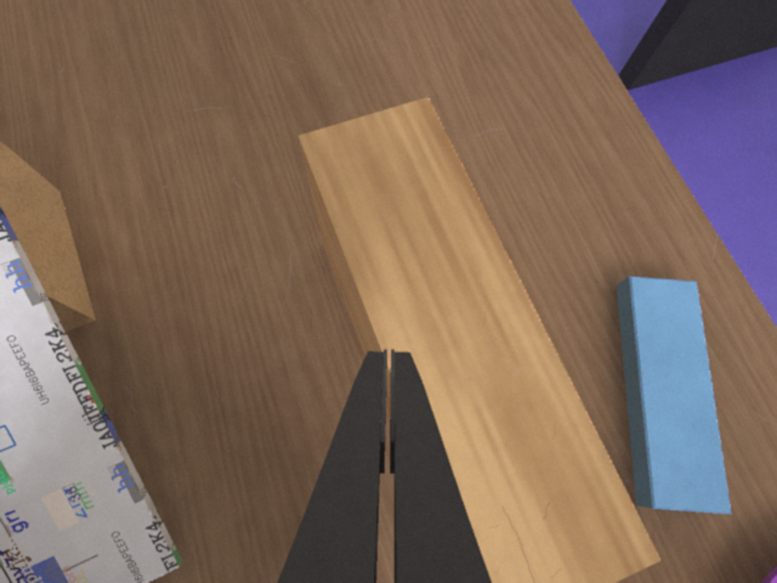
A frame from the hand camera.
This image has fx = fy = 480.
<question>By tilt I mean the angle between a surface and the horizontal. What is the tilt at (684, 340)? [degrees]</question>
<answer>About 0°.</answer>
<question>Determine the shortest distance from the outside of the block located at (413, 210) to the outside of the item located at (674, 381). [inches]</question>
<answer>About 1.6 in.</answer>
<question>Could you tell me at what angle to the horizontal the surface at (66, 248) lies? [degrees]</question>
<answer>About 90°.</answer>
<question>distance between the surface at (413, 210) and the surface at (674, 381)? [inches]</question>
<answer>About 5.8 in.</answer>
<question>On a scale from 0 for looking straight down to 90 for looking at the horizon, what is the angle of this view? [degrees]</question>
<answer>About 19°.</answer>
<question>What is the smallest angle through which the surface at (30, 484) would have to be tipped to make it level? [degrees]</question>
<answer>About 26°.</answer>
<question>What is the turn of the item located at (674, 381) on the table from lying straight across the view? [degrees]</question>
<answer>About 86°.</answer>
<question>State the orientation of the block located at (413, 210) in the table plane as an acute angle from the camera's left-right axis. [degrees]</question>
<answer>About 69°.</answer>
